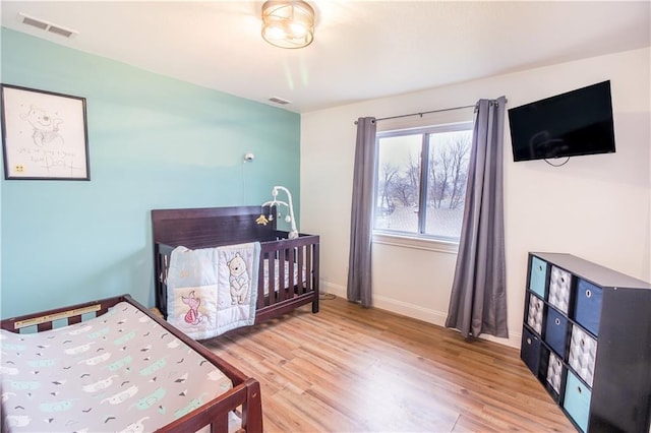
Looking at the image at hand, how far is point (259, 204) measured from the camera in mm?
3617

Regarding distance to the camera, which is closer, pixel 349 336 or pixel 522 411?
pixel 522 411

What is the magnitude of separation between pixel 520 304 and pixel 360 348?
55.7 inches

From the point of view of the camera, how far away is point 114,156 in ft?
8.00

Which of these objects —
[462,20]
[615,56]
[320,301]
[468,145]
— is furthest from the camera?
[320,301]

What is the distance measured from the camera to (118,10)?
1714mm

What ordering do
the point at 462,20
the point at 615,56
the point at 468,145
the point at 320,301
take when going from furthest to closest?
the point at 320,301 > the point at 468,145 > the point at 615,56 > the point at 462,20

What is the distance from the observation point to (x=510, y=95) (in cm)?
253

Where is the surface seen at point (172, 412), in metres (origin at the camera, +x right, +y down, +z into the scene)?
(-0.58, 0.74, 1.14)

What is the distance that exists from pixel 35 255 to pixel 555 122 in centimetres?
378

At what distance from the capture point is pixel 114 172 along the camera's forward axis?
2447 millimetres

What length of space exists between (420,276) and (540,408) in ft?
4.69

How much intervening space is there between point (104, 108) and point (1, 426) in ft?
7.06

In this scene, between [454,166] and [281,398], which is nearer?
[281,398]

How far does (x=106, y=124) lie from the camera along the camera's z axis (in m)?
2.38

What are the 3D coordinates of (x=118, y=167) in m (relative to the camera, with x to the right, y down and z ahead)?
(-1.70, -0.41, 2.47)

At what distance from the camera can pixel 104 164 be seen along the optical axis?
2.39m

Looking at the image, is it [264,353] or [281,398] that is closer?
[281,398]

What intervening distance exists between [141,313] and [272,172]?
7.46 feet

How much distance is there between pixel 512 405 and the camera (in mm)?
1871

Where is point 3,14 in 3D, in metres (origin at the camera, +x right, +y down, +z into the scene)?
(-1.91, -1.20, 1.78)

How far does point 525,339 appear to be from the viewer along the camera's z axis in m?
2.39

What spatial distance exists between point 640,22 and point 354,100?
223cm
